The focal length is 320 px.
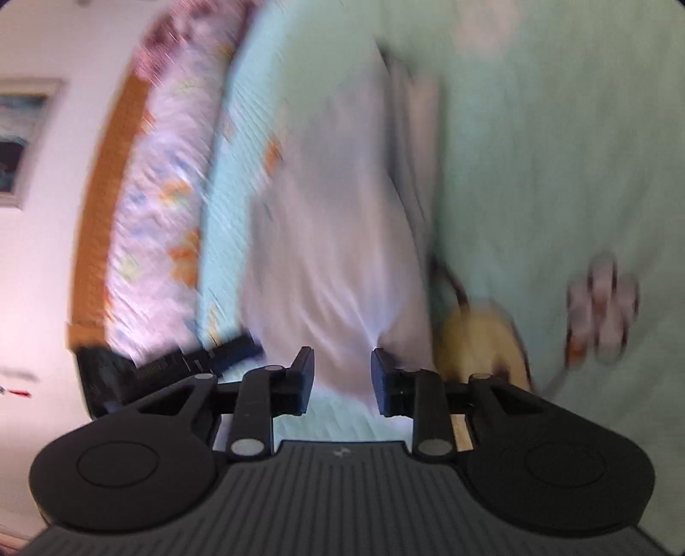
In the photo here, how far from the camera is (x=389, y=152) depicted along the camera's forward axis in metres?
0.16

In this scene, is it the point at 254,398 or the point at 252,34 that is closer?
the point at 254,398

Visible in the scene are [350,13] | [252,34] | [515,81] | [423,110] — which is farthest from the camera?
[252,34]

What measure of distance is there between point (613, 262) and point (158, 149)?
994mm

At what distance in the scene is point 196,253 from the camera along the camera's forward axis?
777 mm

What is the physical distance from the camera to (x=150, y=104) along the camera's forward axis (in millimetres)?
796

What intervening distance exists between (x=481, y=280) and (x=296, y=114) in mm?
297

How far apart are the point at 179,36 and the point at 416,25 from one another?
3.695 ft

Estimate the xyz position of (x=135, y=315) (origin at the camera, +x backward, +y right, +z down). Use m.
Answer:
(-0.707, -0.542, 0.094)

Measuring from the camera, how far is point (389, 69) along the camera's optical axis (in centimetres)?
18.9

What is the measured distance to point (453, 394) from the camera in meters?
0.09

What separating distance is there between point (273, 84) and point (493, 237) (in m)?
0.45

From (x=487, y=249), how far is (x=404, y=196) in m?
0.05

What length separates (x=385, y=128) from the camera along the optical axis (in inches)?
6.73

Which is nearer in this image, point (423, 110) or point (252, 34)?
point (423, 110)

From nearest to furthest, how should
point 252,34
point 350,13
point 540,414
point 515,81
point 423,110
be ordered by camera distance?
point 540,414 < point 515,81 < point 423,110 < point 350,13 < point 252,34

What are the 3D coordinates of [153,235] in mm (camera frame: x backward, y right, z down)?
(-728, -496, -116)

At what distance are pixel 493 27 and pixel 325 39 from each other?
0.25 m

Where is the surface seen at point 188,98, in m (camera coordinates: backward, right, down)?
(-0.769, -0.468, -0.545)

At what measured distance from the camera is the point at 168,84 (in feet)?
2.56

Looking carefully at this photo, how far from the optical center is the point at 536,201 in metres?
0.10

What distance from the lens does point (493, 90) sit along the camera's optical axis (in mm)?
121

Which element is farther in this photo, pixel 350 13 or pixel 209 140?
pixel 209 140
